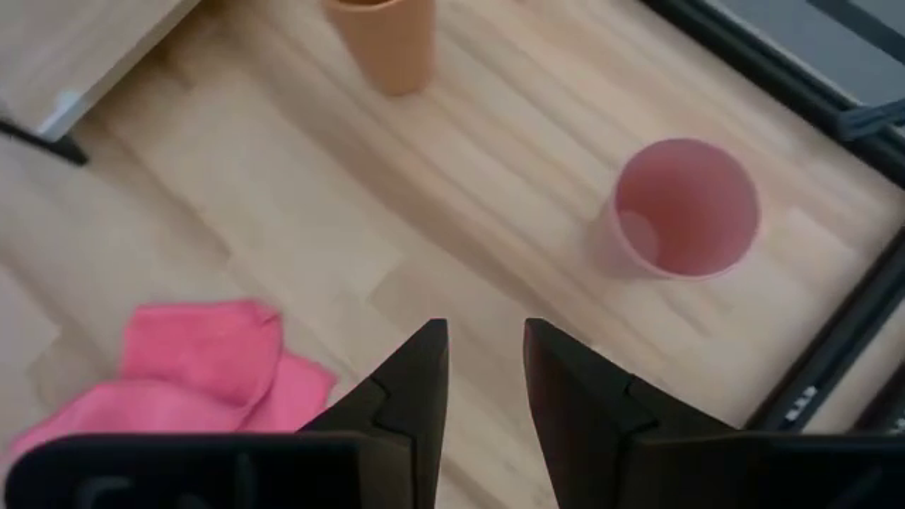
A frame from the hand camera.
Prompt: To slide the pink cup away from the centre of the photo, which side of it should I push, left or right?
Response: left

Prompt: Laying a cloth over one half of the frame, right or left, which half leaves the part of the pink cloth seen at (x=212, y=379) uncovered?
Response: right

